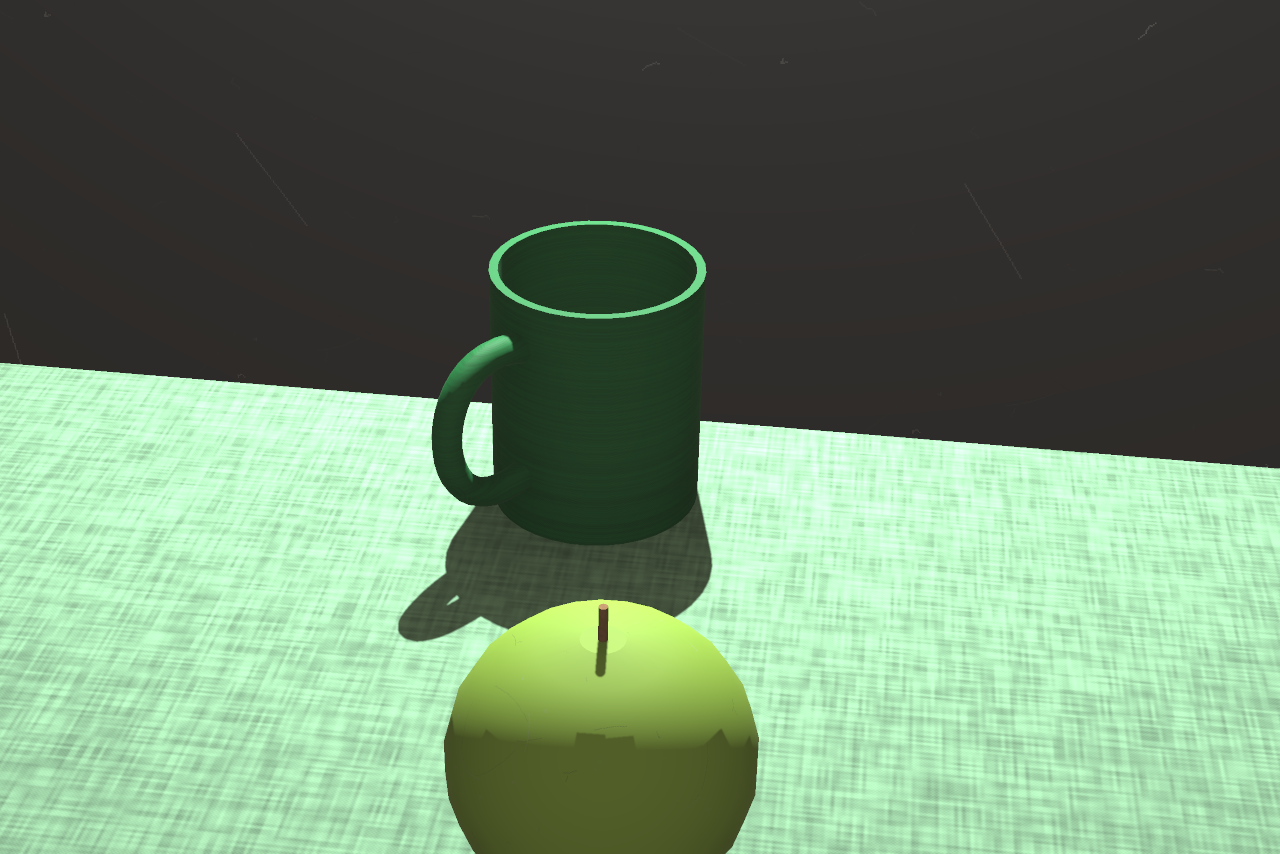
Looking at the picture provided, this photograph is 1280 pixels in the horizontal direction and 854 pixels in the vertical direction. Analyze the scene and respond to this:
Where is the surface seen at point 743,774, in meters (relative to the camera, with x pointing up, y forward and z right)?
(-0.088, 0.488, 0.026)

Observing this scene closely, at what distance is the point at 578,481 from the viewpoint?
2.105 feet

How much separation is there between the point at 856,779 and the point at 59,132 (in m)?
0.504

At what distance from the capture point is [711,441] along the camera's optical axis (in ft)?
2.341

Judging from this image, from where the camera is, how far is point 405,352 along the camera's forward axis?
902 millimetres

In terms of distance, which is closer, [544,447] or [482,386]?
[544,447]

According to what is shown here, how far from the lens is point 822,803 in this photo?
1.797 feet

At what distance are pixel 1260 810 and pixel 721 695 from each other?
0.566 ft

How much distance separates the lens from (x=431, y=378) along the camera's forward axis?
2.976ft

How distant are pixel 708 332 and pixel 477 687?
407 mm

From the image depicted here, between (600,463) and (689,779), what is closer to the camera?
(689,779)

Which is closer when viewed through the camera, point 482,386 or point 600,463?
point 600,463

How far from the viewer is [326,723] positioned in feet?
1.881

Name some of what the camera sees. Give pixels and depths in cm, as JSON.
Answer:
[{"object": "mug", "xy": [585, 384], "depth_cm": 62.2}]

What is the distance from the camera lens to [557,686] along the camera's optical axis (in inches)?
18.73

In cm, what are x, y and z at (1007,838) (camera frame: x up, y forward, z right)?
(-11.4, 53.7, 10.2)

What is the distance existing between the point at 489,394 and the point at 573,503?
0.881 ft

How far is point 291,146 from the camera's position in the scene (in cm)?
85.4
